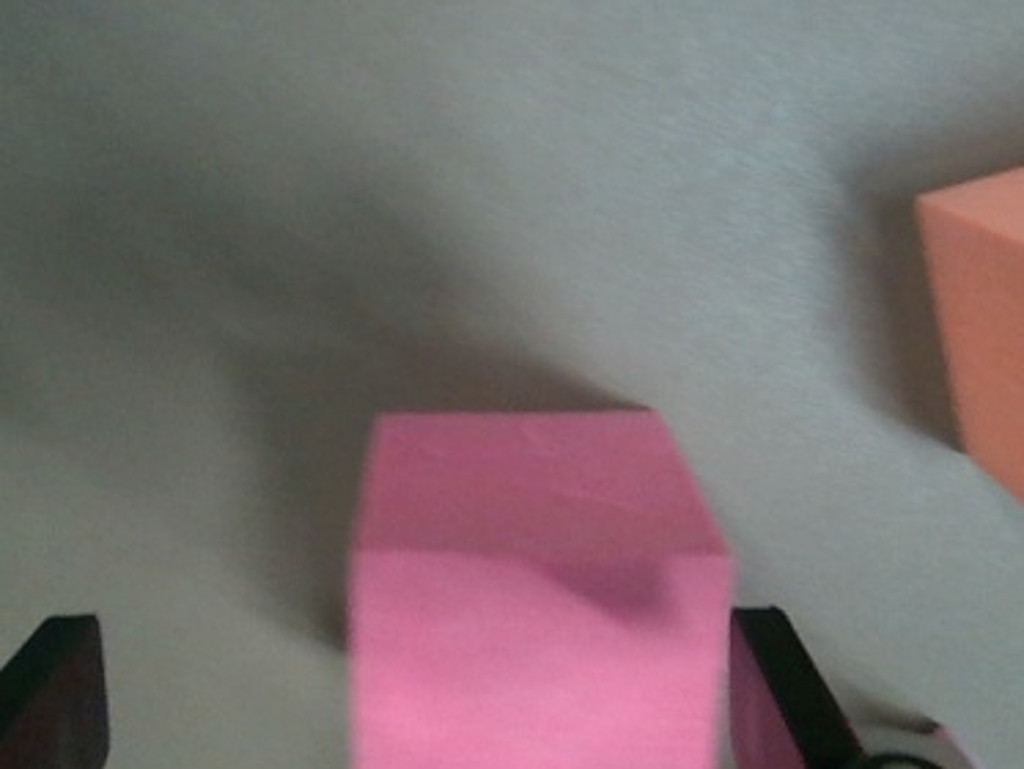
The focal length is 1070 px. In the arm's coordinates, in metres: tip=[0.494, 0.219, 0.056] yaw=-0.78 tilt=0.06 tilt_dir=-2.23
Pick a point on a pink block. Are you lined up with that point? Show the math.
Pink block: at (542, 569)
Spot straight below the gripper: (419, 624)
Error right in the image ≈ 0.019 m
Error up in the image ≈ 0.009 m
Image right, in the arm's axes = (cos(yaw), sin(yaw)) = (cos(-0.78), sin(-0.78)) = (0.711, -0.703)
Image up, in the arm's axes = (-sin(yaw), cos(yaw)) = (0.703, 0.711)
Move = error right * image right + error up * image up = 0.019 * (0.711, -0.703) + 0.009 * (0.703, 0.711) = (0.020, -0.007) m
New position = tip + move = (0.494, 0.219) + (0.020, -0.007) = (0.514, 0.212) m
Length of the move = sqrt(0.020^2 + (-0.007)^2) = 0.021 m
Lined up (within 0.02 m)? 0.021 >= 0.02, so no
